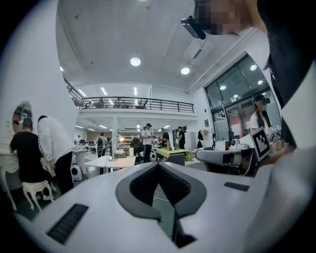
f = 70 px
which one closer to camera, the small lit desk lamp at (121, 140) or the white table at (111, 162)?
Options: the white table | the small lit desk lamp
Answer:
the white table
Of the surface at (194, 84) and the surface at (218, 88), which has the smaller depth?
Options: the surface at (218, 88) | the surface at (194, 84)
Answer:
the surface at (218, 88)
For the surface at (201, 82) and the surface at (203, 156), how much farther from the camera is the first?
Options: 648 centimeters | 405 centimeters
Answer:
405 centimeters
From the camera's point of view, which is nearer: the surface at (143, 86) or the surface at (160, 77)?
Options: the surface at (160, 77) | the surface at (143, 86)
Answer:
the surface at (160, 77)
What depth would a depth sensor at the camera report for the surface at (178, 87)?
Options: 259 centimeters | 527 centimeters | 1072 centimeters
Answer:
527 centimeters
